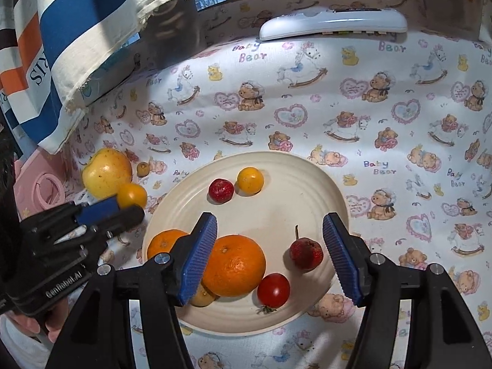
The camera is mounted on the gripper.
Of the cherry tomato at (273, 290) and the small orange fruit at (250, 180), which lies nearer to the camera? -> the cherry tomato
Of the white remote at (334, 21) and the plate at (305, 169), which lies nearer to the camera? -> the white remote
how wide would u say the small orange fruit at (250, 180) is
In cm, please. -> About 3.1 cm.
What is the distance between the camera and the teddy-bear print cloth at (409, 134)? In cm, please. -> It's about 21.4 cm away.
